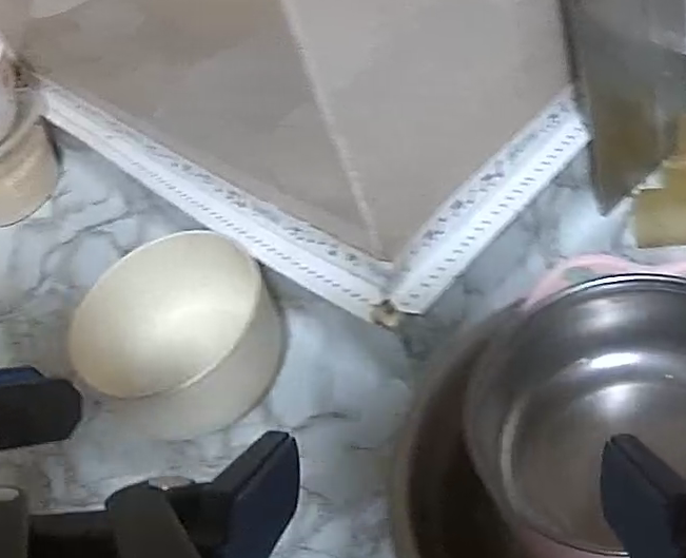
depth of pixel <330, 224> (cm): 36.2
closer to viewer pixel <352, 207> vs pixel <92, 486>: pixel <352, 207>
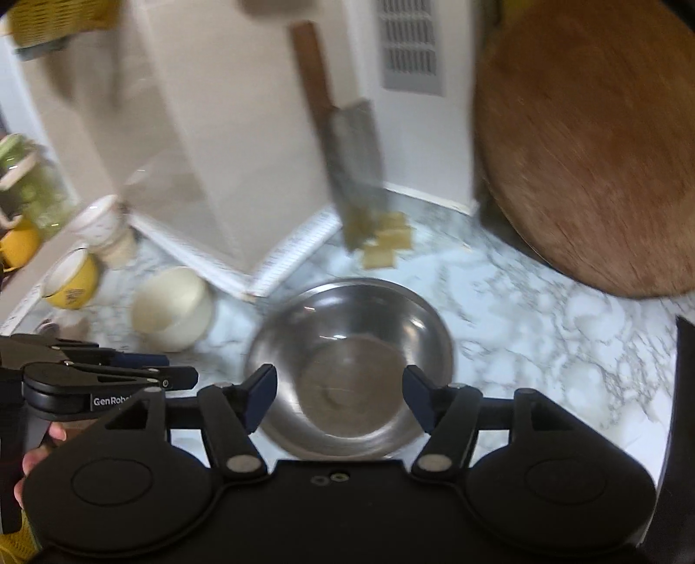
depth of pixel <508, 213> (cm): 34.3
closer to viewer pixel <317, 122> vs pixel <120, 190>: pixel <317, 122>
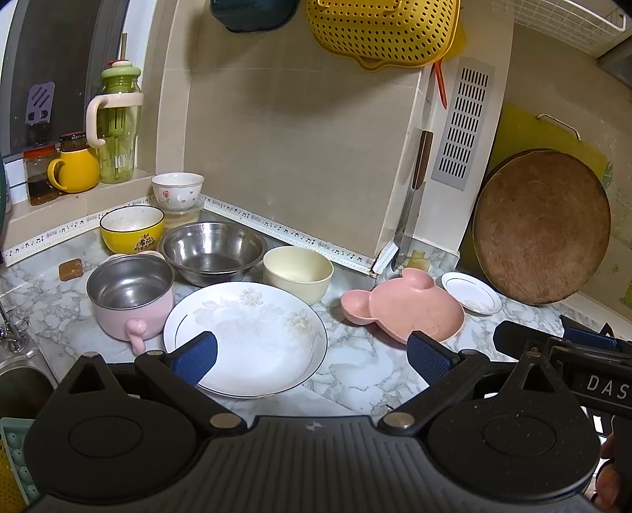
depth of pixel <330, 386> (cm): 33.5
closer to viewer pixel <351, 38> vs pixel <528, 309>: pixel <351, 38>
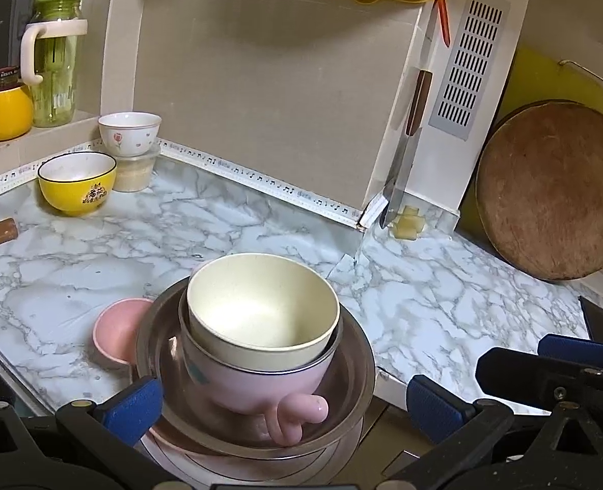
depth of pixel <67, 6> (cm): 43.1
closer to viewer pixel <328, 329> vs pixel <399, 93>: pixel <328, 329>
